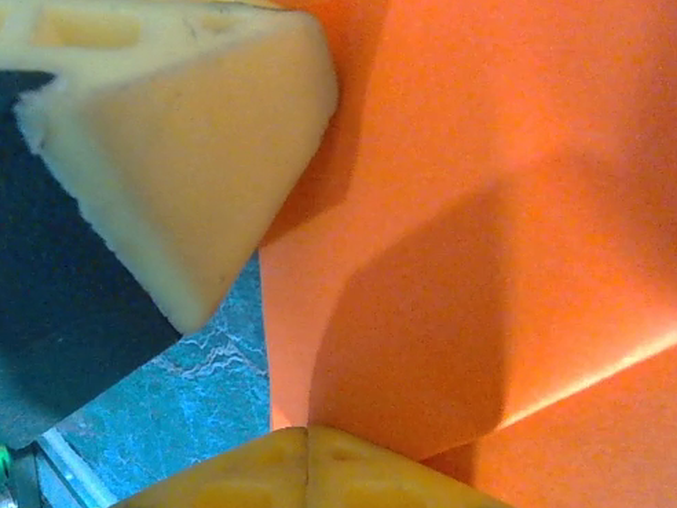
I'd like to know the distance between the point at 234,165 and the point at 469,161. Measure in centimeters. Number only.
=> 2.8
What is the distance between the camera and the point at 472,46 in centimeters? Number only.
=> 6.2
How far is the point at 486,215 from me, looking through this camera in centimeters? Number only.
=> 6.5
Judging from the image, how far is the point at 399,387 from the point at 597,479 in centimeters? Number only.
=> 2.7
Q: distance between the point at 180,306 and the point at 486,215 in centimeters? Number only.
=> 3.8
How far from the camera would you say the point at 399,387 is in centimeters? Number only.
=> 8.0
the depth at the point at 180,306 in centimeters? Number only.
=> 6.1
